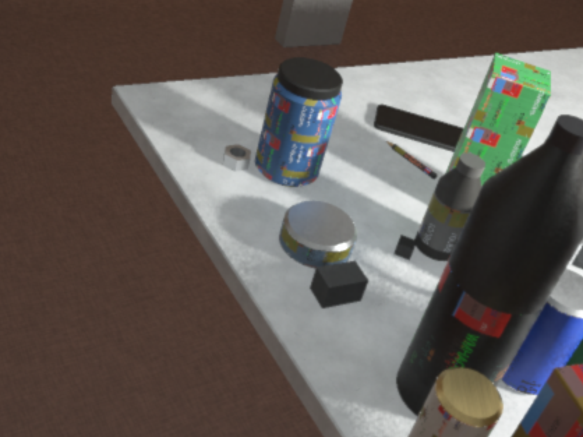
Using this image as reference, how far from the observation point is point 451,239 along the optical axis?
0.870 m

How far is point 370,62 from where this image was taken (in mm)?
2676

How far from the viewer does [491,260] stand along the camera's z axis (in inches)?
23.10

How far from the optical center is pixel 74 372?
4.637 ft

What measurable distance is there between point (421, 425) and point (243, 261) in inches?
11.90

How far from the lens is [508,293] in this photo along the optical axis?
1.952ft

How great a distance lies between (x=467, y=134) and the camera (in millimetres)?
897

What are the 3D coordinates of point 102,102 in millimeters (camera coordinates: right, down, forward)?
(-525, -323, 2107)

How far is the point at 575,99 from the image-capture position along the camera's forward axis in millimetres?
1329

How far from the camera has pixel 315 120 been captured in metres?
0.875

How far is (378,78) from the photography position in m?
1.222

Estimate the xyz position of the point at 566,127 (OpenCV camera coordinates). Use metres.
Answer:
(0.201, -0.066, 0.539)

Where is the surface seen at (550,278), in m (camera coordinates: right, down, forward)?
(0.204, 0.047, 0.588)
